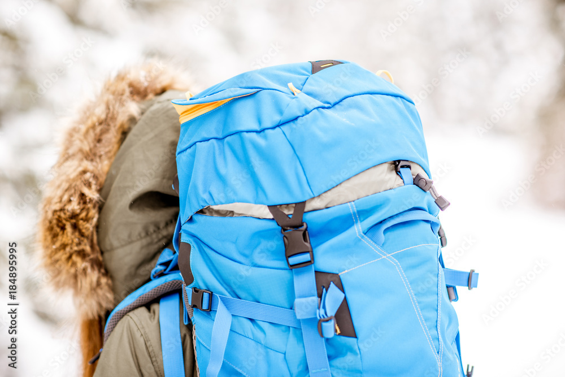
How long is the backpack lid @ (290, 135) physically?
Answer: ~10.9 inches.
Work out how long the hood of jacket @ (112, 190) is.
Answer: ~15.4 inches.
